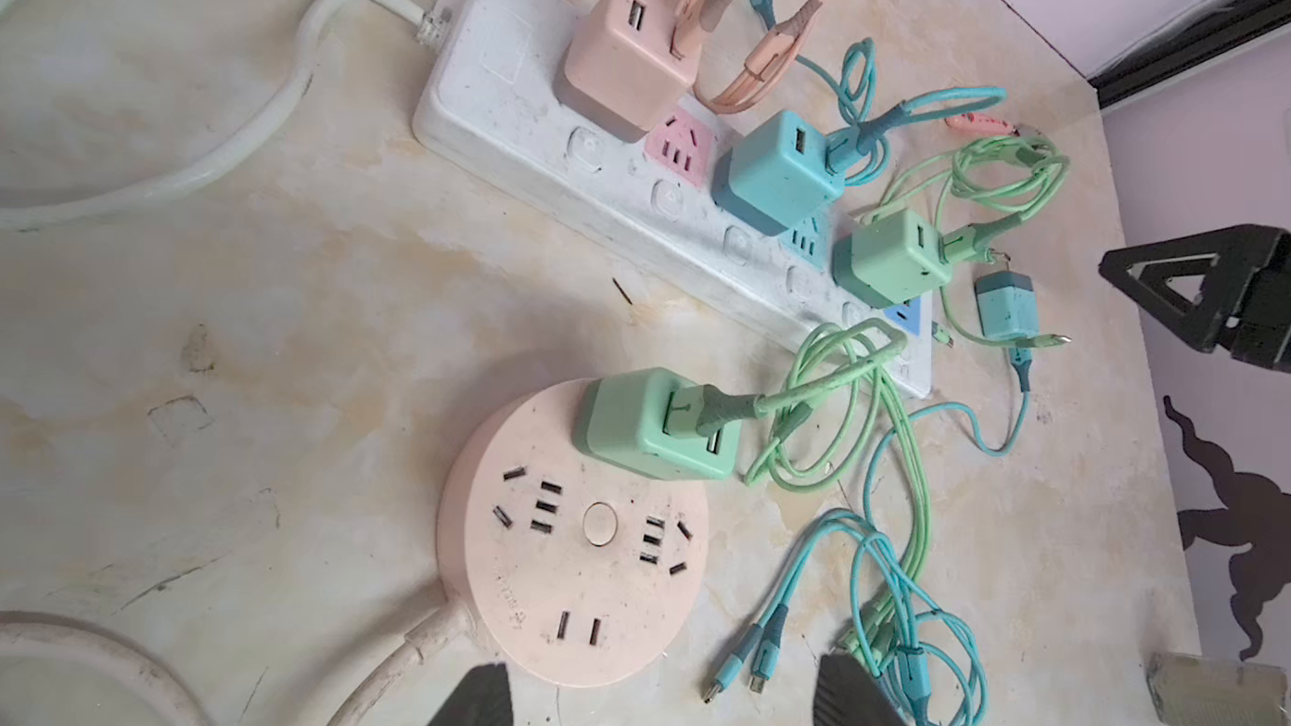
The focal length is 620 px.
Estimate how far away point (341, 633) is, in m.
0.198
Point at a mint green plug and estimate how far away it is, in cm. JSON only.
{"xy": [633, 433], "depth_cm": 19.3}
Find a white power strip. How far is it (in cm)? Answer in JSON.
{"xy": [492, 117], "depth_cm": 23.1}
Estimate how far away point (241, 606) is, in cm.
18.4
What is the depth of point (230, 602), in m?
0.183
